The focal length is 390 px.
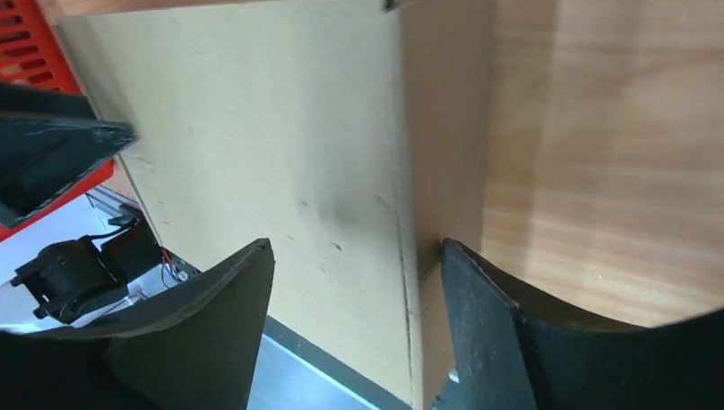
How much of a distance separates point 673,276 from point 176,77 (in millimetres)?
223

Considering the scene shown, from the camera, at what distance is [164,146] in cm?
22.6

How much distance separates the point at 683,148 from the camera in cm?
12.2

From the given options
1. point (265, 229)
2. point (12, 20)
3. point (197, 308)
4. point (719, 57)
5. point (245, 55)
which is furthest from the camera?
point (12, 20)

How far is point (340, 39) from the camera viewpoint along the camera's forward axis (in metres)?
0.109

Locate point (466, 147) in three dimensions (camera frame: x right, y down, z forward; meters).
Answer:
(0.039, -0.022, 0.146)

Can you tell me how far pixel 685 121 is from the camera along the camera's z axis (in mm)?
118

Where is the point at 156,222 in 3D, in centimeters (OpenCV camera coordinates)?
(-17.0, 1.5, 31.5)

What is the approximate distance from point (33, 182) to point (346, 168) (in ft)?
0.699

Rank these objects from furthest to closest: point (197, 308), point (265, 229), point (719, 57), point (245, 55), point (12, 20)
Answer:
point (12, 20) → point (265, 229) → point (245, 55) → point (719, 57) → point (197, 308)

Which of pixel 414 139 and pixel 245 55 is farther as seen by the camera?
pixel 245 55

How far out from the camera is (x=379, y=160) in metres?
0.122

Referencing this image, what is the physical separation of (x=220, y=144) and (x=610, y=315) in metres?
0.191

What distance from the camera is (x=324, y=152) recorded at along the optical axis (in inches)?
5.40

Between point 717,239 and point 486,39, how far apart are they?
102 millimetres

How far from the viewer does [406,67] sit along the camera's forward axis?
0.342 ft

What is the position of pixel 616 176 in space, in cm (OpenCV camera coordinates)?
(9.1, -1.0, 13.7)

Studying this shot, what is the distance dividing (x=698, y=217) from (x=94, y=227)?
0.831 m

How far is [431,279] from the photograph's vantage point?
0.149 metres

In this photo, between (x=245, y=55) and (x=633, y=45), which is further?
(x=245, y=55)

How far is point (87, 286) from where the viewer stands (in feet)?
1.412

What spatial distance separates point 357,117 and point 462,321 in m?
0.069

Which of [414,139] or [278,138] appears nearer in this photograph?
[414,139]
